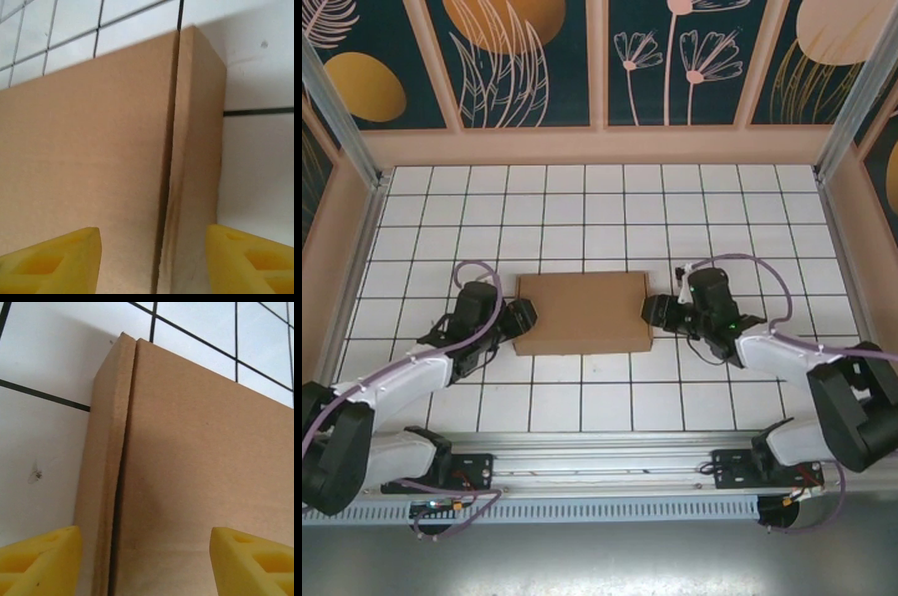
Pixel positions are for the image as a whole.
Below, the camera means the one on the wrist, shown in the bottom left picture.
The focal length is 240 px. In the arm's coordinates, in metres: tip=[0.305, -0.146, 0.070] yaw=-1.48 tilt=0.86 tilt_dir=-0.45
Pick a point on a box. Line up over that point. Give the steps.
Box: at (222, 443)
Where the gripper would land: (135, 536)
Error right in the image ≈ 0.054 m
Error up in the image ≈ 0.047 m
Image right, in the arm's axes = (cos(yaw), sin(yaw)) = (cos(-1.48), sin(-1.48)) = (0.091, -0.996)
Image up, in the arm's axes = (-sin(yaw), cos(yaw)) = (0.996, 0.091)
Move = error right × image right + error up × image up = 0.054 × (0.091, -0.996) + 0.047 × (0.996, 0.091) = (0.052, -0.050) m
Target = tip + move = (0.305, -0.146) + (0.052, -0.050) = (0.357, -0.196) m
Length of the move = √(0.052² + (-0.050)²) = 0.072 m
Lined up before moving (within 0.02 m)? 0.072 ≥ 0.02, so no
